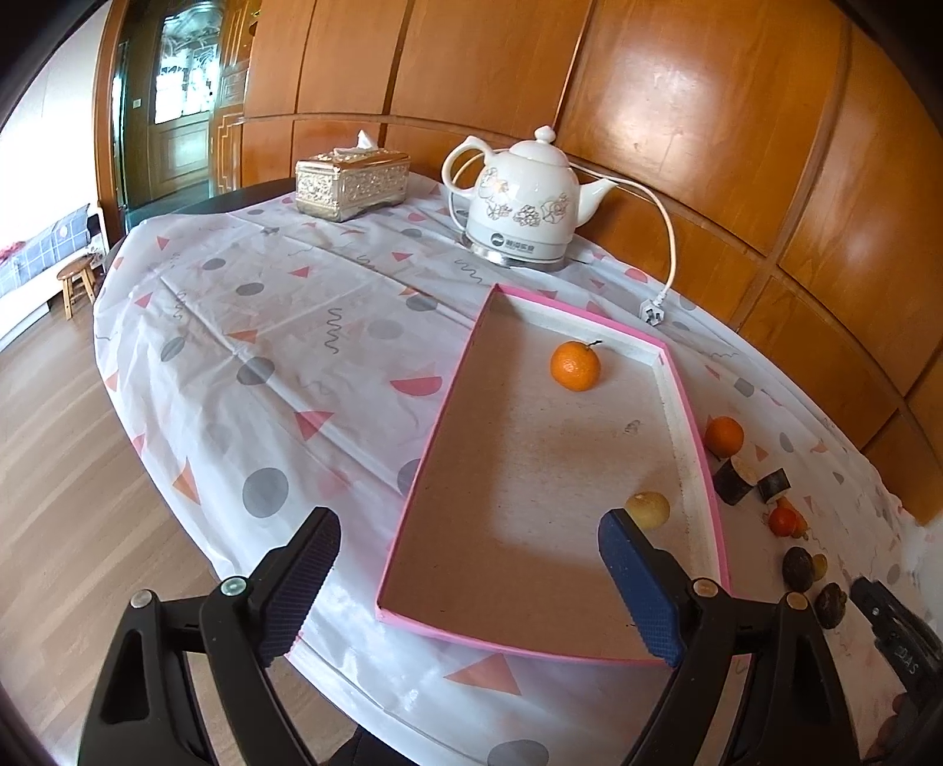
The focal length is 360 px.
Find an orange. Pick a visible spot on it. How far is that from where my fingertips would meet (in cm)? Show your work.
Where the fingertips would meet: at (467, 503), depth ≈ 13.1 cm
Orange: at (574, 363), depth ≈ 26.3 cm
Forward = object depth − fingertip depth = 26.3 − 13.1 = 13.2 cm
Right of the fingertips ≈ 8.1 cm
Down from the fingertips ≈ -7.0 cm
Total distance = √(forward² + right² + down²) = √(13.2² + 8.1² + (-7.0)²) = 17.0 cm
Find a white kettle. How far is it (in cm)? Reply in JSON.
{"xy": [528, 198], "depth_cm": 37.8}
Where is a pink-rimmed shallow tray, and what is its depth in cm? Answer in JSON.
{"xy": [493, 562], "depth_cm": 17.3}
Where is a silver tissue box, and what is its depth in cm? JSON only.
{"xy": [342, 182], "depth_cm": 42.8}
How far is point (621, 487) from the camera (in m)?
0.22
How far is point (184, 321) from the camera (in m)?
0.25
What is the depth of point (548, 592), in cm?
16.6
